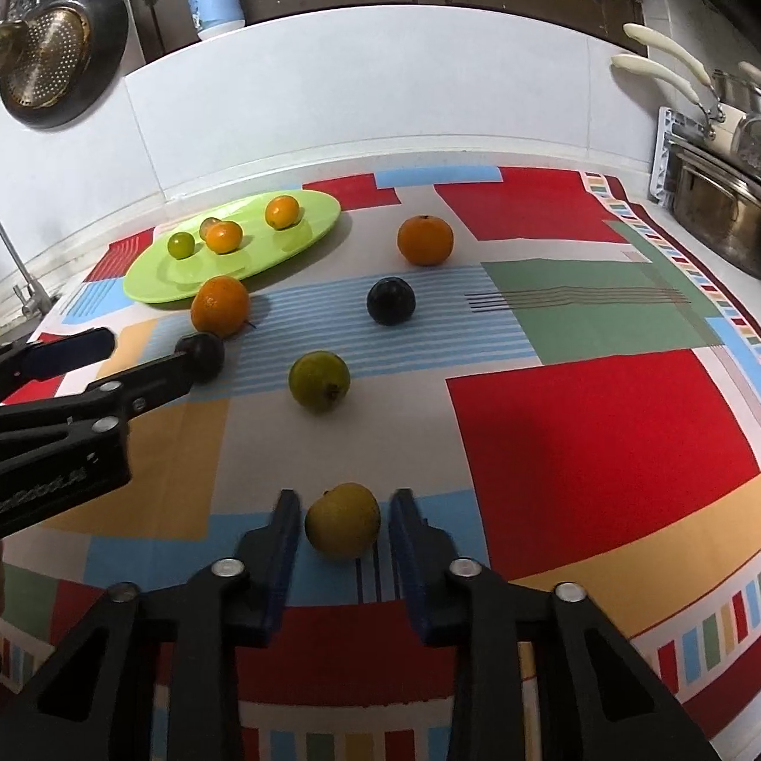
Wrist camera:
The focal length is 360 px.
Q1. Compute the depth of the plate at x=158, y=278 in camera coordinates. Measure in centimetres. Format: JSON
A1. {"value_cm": 28.9}

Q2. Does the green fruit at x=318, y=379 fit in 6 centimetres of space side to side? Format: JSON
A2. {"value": true}

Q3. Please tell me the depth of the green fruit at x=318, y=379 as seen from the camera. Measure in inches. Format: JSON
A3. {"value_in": 6.2}

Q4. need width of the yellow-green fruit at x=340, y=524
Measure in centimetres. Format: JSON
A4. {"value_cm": 2.6}

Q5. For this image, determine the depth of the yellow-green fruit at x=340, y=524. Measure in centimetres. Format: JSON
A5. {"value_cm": 11.1}

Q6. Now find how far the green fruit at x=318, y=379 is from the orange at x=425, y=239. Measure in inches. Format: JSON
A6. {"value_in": 5.5}

